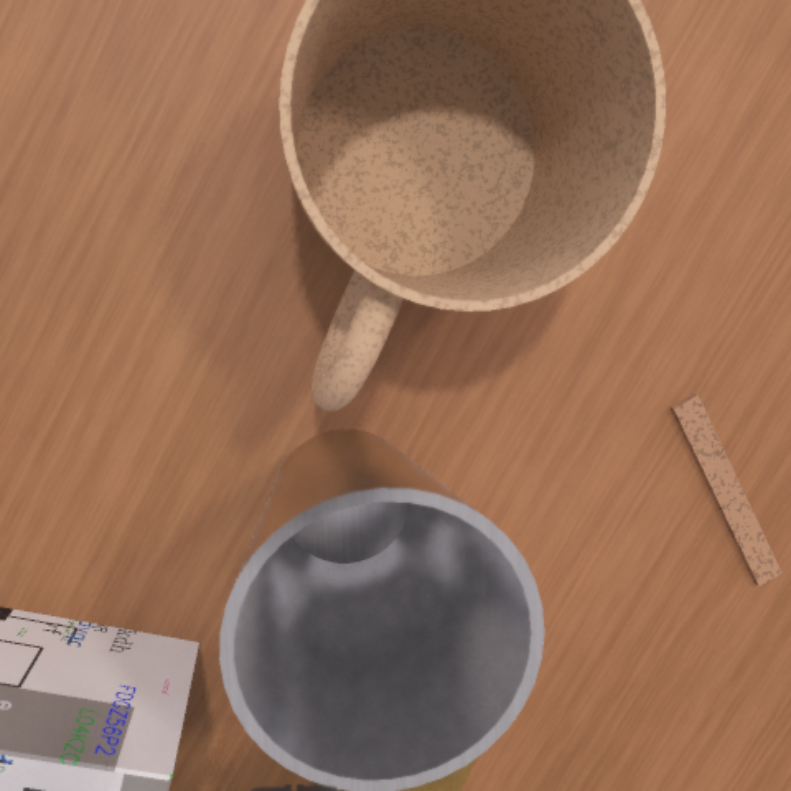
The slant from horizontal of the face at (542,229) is 87°.
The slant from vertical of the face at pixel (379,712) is 6°.
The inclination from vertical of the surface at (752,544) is 89°.
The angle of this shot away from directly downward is 13°.
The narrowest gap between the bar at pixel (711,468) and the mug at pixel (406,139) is 0.084 m.
